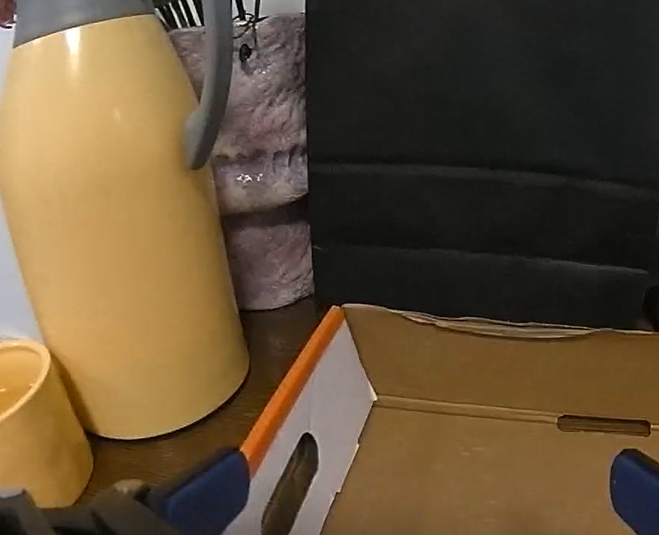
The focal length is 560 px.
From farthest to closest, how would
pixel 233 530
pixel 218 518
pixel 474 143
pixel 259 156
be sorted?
pixel 259 156
pixel 474 143
pixel 233 530
pixel 218 518

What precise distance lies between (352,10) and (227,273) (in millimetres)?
195

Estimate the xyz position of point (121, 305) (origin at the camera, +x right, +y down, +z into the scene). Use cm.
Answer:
(-11.8, 1.9, 29.9)

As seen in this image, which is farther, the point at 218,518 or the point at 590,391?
the point at 590,391

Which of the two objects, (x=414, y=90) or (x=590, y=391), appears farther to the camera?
(x=414, y=90)

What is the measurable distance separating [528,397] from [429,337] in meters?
0.070

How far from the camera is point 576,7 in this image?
297mm

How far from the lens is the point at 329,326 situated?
297mm

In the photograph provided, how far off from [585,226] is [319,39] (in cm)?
22.5

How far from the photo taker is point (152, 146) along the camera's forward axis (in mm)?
283

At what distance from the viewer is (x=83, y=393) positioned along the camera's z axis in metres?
0.316

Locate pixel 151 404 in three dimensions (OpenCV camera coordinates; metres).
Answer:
(-0.111, 0.081, 0.322)

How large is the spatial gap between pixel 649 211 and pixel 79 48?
14.20 inches

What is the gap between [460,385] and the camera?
31.4 cm

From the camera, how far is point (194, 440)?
0.328 m

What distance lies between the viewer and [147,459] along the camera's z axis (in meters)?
0.315

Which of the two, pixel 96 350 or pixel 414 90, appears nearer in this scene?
pixel 96 350

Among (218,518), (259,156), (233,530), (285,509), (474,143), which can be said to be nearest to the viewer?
(218,518)

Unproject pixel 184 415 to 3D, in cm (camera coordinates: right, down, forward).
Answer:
(-9.3, 9.0, 33.3)

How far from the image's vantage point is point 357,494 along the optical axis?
273mm

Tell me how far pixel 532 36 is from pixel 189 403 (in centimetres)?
31.6

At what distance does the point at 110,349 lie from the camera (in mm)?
305

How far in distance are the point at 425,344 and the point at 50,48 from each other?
0.884 feet
